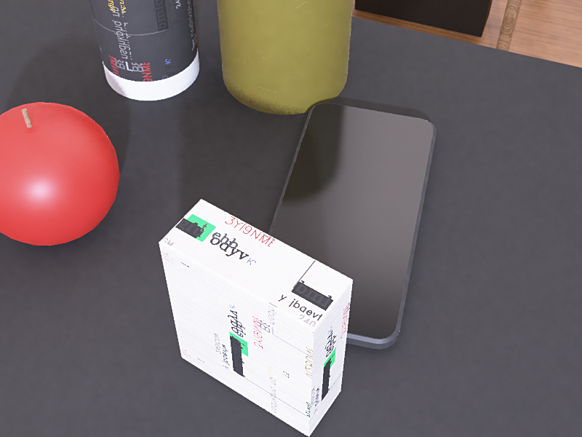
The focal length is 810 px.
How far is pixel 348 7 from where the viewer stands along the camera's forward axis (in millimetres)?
458

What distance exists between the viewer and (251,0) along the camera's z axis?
43.2cm

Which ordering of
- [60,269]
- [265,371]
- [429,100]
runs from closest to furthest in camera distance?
[265,371] → [60,269] → [429,100]

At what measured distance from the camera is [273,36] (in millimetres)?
446

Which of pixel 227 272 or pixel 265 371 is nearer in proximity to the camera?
pixel 227 272

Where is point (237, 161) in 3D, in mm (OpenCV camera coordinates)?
(-31, -33, 466)

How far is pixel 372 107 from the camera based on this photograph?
1.625 feet

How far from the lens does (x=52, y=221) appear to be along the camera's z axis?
1.273 feet

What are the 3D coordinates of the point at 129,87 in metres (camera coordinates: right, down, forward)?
(-0.099, -0.080, 0.492)

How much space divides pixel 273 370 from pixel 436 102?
9.20 inches

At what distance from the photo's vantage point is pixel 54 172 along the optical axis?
38.0 centimetres

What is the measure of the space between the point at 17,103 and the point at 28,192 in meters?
0.139

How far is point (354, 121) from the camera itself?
47.5 cm

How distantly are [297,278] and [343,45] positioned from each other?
0.214 meters

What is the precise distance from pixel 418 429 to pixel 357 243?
101 millimetres

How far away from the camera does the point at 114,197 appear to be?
0.416m

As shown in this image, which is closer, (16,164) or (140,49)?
(16,164)

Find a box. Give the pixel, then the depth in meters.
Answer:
(257,314), 0.307 meters
